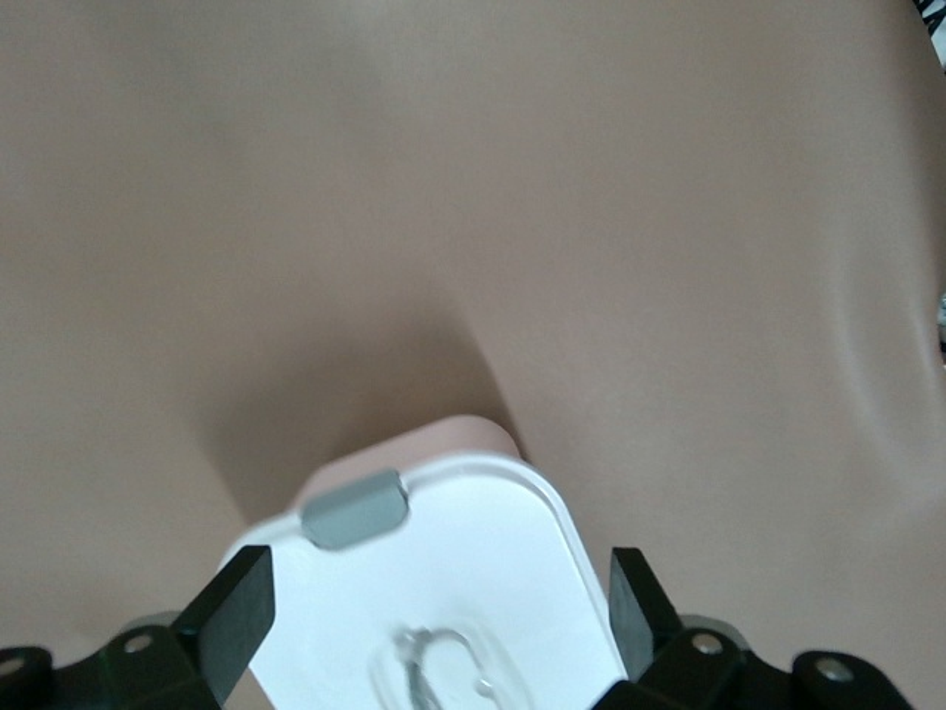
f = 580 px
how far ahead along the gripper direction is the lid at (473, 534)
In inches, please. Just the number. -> 7.2
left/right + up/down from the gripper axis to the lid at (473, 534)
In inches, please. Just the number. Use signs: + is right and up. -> (0.3, -2.4)
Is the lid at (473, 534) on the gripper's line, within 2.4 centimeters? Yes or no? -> no
